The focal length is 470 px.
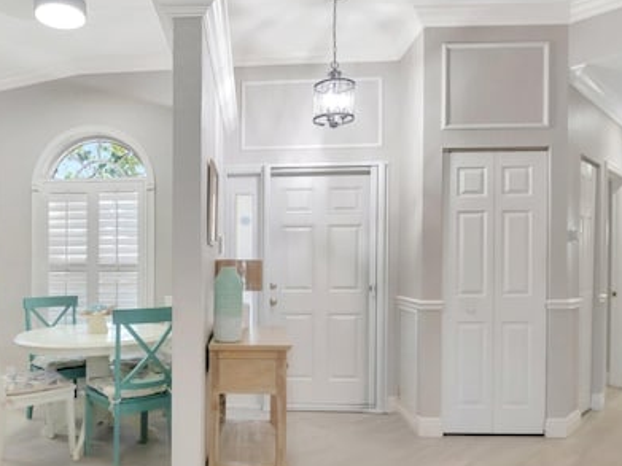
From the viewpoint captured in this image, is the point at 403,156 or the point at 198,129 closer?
the point at 198,129

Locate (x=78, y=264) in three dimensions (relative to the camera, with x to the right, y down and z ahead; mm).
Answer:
(-2056, 279, 3844)

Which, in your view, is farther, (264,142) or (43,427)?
(264,142)

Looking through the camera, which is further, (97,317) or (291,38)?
(291,38)

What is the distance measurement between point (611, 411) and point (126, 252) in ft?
14.0

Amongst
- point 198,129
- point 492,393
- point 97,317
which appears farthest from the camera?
point 492,393

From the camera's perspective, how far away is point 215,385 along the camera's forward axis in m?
2.32

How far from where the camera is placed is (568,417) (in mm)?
3567

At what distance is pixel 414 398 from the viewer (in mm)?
3507

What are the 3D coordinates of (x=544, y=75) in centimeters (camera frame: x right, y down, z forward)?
(157, -108, 360)

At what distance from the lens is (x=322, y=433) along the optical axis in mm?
3341

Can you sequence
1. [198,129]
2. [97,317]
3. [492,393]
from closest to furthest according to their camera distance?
[198,129] < [97,317] < [492,393]

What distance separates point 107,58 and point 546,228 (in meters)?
3.60

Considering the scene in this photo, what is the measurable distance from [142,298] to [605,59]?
3.84 m

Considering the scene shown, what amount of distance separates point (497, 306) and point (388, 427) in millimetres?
1167

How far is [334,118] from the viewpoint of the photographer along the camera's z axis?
3.10 meters

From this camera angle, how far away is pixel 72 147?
3.94 meters

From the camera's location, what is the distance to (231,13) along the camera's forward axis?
126 inches

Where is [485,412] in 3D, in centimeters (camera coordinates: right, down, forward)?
(120, 128, 349)

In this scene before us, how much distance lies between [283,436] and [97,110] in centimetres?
310

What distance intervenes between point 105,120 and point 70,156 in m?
0.48

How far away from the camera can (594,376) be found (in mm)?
4307

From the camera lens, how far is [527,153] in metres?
3.60
